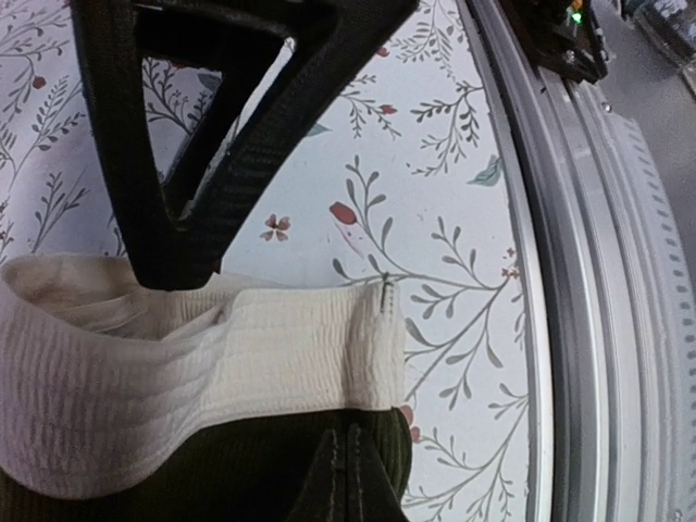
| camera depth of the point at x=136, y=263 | 65 mm |
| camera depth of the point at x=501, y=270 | 145 mm |
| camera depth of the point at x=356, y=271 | 130 mm |
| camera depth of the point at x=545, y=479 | 130 mm |
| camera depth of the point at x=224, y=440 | 95 mm |
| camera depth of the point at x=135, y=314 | 104 mm |
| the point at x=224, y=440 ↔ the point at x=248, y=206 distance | 70 mm |
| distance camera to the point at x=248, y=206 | 71 mm |
